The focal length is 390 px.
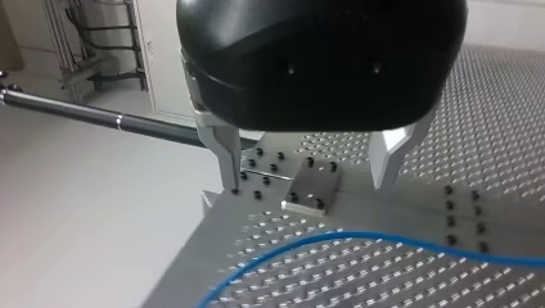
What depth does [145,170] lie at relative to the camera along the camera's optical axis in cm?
184.8

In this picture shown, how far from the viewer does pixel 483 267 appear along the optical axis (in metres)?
0.38

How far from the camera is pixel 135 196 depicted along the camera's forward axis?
1689 mm

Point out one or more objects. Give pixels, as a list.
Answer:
- cable (334,236)

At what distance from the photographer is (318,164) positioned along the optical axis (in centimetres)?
50.5

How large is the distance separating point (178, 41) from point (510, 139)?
152.6 cm

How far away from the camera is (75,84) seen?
6.936ft

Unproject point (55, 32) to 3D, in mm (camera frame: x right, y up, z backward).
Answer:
(-1131, 684, -2005)

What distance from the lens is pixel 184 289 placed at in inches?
13.58

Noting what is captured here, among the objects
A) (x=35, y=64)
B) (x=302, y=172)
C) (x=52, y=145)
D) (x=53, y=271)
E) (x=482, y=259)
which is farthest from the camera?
(x=35, y=64)

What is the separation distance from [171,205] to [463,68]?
1.23 meters

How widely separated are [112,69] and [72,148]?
0.53 meters

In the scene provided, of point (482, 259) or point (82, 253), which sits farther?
point (82, 253)

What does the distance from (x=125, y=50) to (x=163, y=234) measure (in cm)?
117.0

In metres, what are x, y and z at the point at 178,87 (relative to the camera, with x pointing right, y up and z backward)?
(-0.485, 0.385, -1.920)

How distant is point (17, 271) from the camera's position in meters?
1.35

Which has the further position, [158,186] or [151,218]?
[158,186]

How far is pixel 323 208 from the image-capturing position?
17.07 inches
